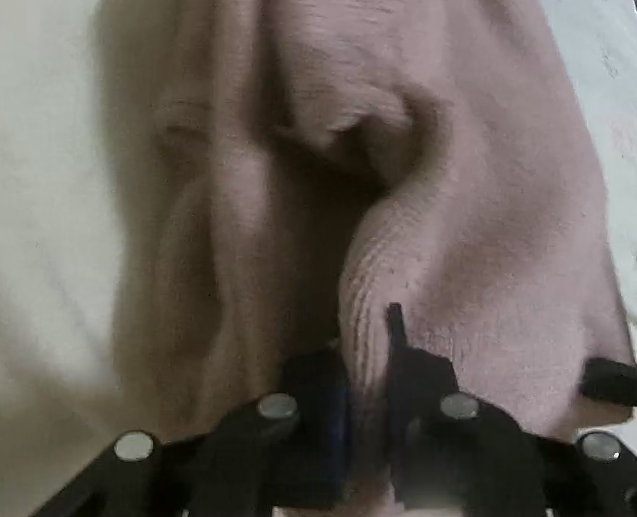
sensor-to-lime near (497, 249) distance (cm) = lime not visible
the point at (260, 131) range from camera (cm) = 12
the point at (65, 50) behind the point at (187, 447) (depth) (cm) = 5
pink knit sweater (x, y) = (424, 52)
